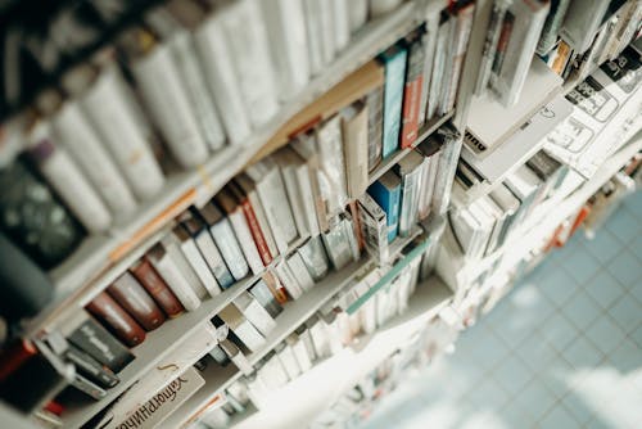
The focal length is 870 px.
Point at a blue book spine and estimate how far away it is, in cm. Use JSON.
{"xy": [393, 96], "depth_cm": 155.7}
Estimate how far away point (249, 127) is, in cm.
134.9
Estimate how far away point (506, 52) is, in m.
1.62
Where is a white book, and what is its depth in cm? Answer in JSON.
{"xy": [190, 71], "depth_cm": 120.8}
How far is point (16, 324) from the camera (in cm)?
135.2
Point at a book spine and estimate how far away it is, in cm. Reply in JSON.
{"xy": [123, 131], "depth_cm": 121.0}
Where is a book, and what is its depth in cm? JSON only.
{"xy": [164, 95], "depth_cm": 121.1}
